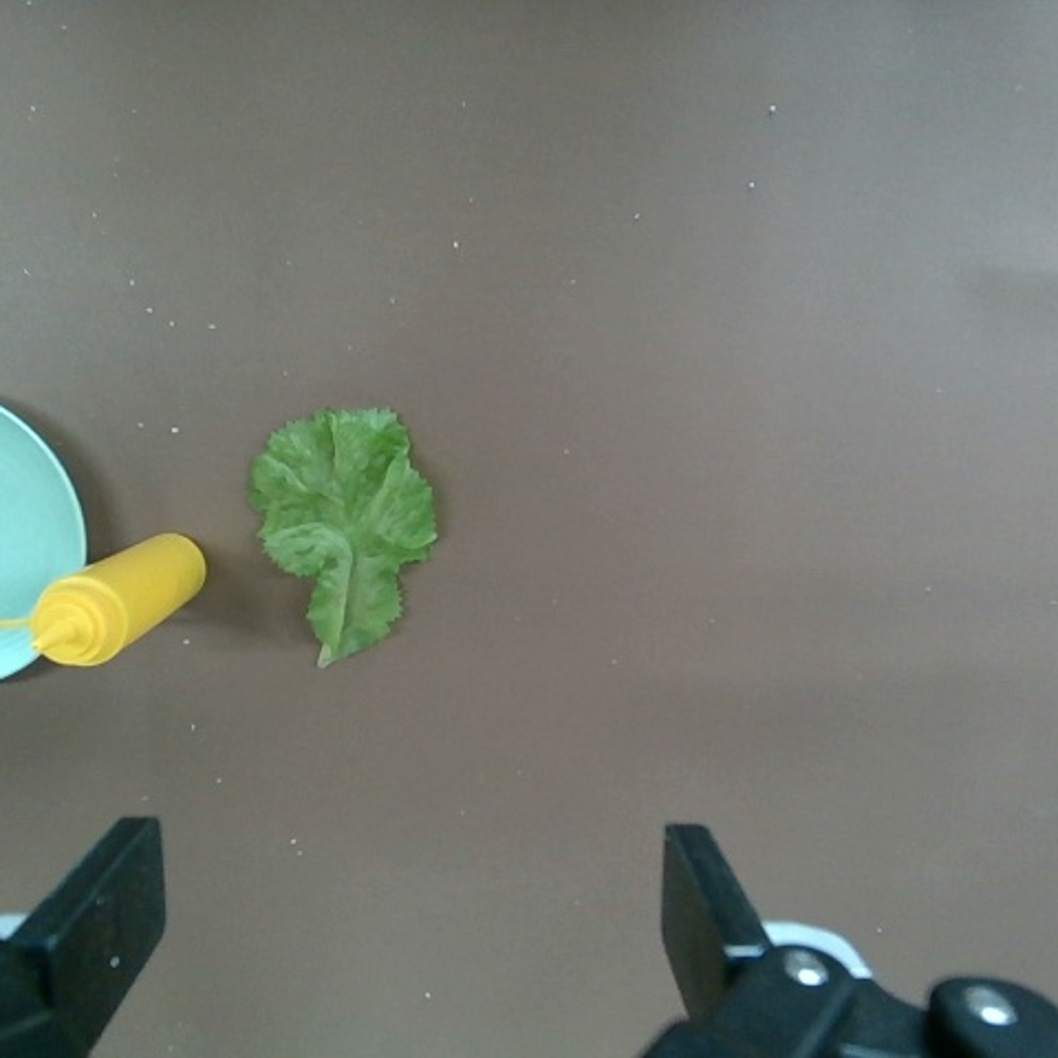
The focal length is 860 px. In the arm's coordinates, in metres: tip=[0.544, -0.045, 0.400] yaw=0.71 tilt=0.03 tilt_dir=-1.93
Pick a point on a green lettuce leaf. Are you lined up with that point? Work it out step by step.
Green lettuce leaf: pixel (342, 497)
Spot straight below the gripper: (471, 544)
Gap right in the picture ≈ -0.081 m
Gap up in the picture ≈ 0.033 m
Picture right, in the arm's axes = (cos(yaw), sin(yaw)) = (cos(0.71), sin(0.71)) = (0.758, 0.652)
Picture up, in the arm's axes = (-sin(yaw), cos(yaw)) = (-0.652, 0.758)
Move = gap right × picture right + gap up × picture up = -0.081 × (0.758, 0.652) + 0.033 × (-0.652, 0.758) = (-0.083, -0.028) m
Goal = tip + move = (0.544, -0.045) + (-0.083, -0.028) = (0.461, -0.073) m
Length of the move = √((-0.083)² + (-0.028)²) = 0.088 m
Lined up (within 0.02 m)? 0.088 ≥ 0.02, so no
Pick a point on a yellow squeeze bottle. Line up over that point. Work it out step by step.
Yellow squeeze bottle: pixel (106, 605)
Spot straight below the gripper: (471, 544)
Gap right in the picture ≈ -0.179 m
Gap up in the picture ≈ -0.009 m
Picture right, in the arm's axes = (cos(yaw), sin(yaw)) = (cos(0.71), sin(0.71)) = (0.758, 0.652)
Picture up, in the arm's axes = (-sin(yaw), cos(yaw)) = (-0.652, 0.758)
Move = gap right × picture right + gap up × picture up = -0.179 × (0.758, 0.652) + (-0.009) × (-0.652, 0.758) = (-0.130, -0.124) m
Goal = tip + move = (0.544, -0.045) + (-0.130, -0.124) = (0.414, -0.169) m
Length of the move = √((-0.130)² + (-0.124)²) = 0.180 m
Already lined up (within 0.02 m)? 0.180 ≥ 0.02, so no
